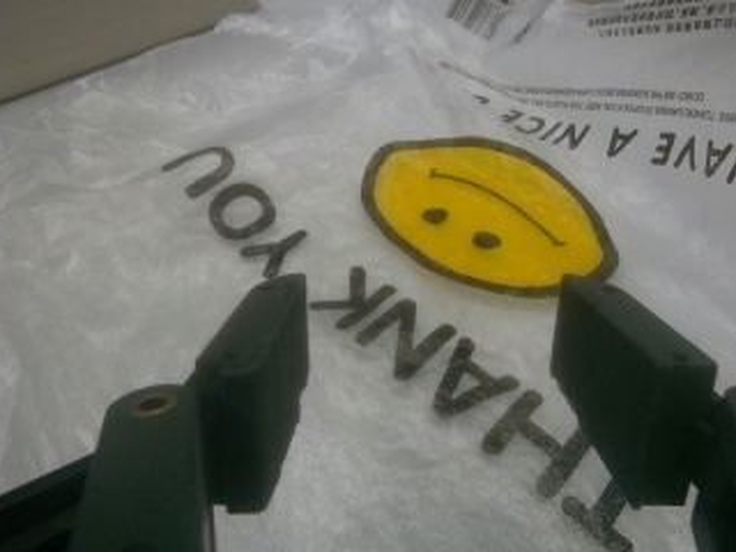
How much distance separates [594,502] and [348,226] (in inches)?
5.62

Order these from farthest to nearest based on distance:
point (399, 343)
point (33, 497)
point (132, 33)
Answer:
point (132, 33) → point (399, 343) → point (33, 497)

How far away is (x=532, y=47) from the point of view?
31.6cm

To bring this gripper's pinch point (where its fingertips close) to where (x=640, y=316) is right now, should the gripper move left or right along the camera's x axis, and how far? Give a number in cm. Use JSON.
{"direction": "right", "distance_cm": 3.0}

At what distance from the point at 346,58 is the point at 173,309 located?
22.2cm

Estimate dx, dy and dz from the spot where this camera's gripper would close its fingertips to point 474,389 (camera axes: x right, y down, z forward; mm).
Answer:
(23, 30, 55)

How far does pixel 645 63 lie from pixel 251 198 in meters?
0.212

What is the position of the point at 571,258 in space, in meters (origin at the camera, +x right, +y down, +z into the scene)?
(0.086, -0.007, 0.208)

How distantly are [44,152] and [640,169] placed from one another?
0.994 feet

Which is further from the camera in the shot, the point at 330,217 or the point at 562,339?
the point at 330,217

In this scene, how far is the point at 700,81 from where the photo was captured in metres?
0.226

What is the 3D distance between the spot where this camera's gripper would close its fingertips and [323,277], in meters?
0.098

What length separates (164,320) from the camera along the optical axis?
0.628 feet

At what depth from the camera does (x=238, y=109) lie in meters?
0.296

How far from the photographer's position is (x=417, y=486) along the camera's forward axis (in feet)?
0.479

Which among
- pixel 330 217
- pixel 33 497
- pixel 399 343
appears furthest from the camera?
pixel 330 217

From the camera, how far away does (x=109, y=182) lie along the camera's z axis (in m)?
0.250

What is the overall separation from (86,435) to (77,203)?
0.125m

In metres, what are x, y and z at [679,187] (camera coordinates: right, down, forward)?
(0.141, -0.040, 0.220)

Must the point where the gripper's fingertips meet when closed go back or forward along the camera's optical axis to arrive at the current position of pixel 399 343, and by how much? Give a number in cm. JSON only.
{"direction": "forward", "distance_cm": 6.9}

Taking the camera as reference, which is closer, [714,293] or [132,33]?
[714,293]

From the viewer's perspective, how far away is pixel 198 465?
0.058 m

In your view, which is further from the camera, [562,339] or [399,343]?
[399,343]

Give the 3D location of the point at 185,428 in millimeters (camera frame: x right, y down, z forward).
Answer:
(-23, 19, 64)

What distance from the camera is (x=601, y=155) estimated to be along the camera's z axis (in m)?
0.250

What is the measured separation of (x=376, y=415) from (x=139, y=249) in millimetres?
128

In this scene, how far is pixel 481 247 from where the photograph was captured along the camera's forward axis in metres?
0.213
